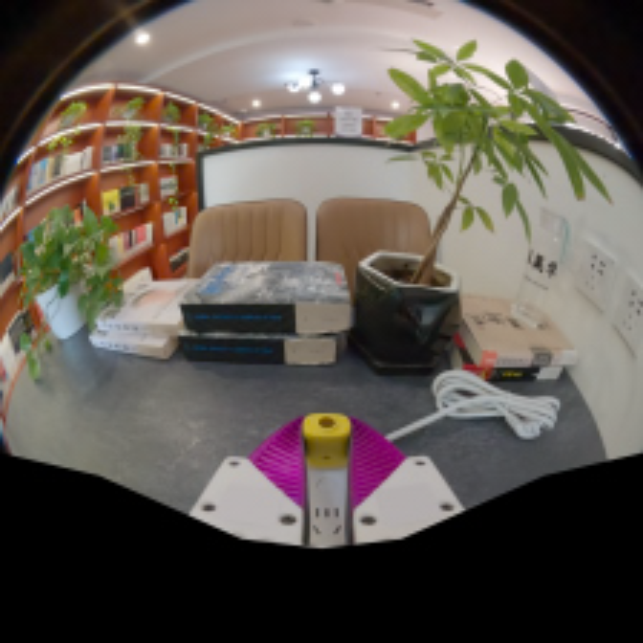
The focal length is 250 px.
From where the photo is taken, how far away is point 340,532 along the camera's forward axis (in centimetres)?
12.0

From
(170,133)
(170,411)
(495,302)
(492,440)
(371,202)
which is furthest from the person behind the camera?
(170,133)

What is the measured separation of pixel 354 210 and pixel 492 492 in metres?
0.796

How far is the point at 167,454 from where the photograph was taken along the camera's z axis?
0.605 ft

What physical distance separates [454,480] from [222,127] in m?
4.460

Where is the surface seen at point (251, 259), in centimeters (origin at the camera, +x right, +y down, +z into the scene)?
(-23.1, -19.9, 78.2)

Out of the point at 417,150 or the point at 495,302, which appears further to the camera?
the point at 417,150

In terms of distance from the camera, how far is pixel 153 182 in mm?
1719

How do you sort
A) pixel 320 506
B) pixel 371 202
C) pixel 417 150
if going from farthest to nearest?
pixel 417 150
pixel 371 202
pixel 320 506

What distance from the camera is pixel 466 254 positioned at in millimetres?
680

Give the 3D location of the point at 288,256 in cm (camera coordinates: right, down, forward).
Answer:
(-10.4, -19.8, 75.8)

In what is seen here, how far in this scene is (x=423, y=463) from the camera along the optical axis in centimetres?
9.1

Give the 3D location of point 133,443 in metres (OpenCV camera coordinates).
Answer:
(-0.203, 0.132, 0.184)

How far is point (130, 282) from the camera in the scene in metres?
1.784

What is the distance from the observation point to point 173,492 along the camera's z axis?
152 mm

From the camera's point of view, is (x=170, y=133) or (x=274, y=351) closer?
(x=274, y=351)

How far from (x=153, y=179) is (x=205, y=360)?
8.149ft

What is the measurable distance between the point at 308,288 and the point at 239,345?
0.355 ft

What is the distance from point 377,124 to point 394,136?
175.99 inches

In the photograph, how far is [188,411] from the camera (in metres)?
0.234

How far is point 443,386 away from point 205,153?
1.507 m

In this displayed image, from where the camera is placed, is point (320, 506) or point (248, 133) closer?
point (320, 506)

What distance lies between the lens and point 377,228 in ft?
2.534
